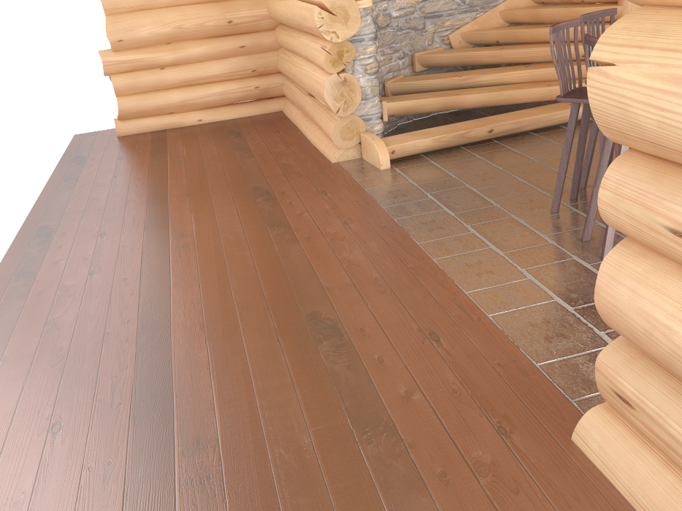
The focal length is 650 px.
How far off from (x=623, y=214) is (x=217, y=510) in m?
1.85

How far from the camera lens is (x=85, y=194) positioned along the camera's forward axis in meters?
6.63

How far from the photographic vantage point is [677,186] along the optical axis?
1958 millimetres

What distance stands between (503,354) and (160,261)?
8.89 feet

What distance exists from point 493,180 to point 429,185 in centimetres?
55

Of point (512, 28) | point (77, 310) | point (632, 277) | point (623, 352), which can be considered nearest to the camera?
point (632, 277)

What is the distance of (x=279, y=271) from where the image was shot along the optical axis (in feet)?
14.5

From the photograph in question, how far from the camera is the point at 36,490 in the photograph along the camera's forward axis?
8.93 ft

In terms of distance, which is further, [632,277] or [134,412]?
[134,412]

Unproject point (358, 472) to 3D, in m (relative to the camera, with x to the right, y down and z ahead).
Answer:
(0.07, 0.88, 2.60)

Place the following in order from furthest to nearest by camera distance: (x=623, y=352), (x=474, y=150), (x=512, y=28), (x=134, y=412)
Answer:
1. (x=512, y=28)
2. (x=474, y=150)
3. (x=134, y=412)
4. (x=623, y=352)

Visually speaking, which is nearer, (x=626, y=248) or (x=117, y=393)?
(x=626, y=248)

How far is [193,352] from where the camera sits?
3.59 meters

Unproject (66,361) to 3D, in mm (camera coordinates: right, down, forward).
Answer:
(-1544, 599, 3654)

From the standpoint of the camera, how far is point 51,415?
126 inches

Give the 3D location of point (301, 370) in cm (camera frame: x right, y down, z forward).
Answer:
(-20, 59, 331)

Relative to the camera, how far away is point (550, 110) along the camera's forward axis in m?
6.83

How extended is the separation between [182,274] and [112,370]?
1.16 m

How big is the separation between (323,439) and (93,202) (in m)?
4.44

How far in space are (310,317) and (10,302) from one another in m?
2.19

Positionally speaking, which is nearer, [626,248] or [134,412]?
[626,248]

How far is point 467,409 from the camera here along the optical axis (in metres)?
2.88

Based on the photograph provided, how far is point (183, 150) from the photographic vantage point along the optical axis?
7.89m
